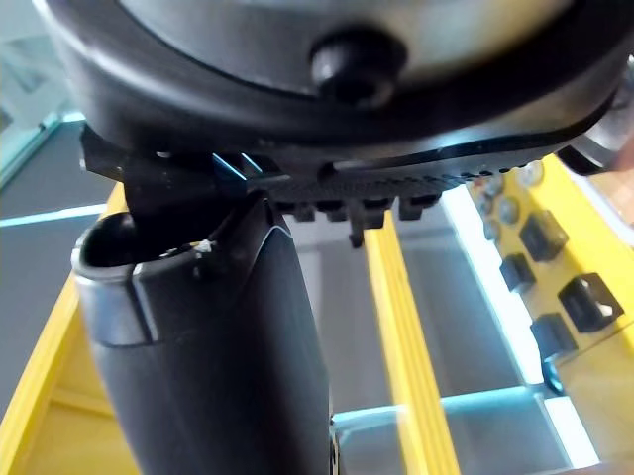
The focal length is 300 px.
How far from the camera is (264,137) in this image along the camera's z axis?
0.067 m

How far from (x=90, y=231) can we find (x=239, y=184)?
43 millimetres

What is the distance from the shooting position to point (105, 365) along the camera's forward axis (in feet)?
0.239

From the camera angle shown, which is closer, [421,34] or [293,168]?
[421,34]

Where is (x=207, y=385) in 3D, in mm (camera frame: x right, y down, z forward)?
(-27, 34, 70)

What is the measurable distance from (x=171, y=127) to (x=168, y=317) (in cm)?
4.2

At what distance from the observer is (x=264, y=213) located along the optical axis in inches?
3.34

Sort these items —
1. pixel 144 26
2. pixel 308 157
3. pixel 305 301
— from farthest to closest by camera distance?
pixel 305 301 > pixel 308 157 > pixel 144 26

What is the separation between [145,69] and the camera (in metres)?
0.057

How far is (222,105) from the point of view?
0.202 ft

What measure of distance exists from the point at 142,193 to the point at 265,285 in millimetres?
42

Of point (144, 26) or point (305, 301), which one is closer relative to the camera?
point (144, 26)

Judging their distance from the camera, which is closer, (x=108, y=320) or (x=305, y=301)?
(x=108, y=320)

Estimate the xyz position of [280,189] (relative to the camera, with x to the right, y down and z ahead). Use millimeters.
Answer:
(-13, -16, 92)

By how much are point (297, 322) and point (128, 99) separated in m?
0.072

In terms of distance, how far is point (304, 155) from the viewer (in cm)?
7.2

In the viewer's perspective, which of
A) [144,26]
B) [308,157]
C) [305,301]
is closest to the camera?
[144,26]

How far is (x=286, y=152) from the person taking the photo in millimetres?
71

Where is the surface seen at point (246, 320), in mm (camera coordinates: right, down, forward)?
(-18, 19, 72)

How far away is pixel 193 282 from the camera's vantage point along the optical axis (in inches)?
2.58

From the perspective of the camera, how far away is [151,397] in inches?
2.82

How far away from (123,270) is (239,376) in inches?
1.41

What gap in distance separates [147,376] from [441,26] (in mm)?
95
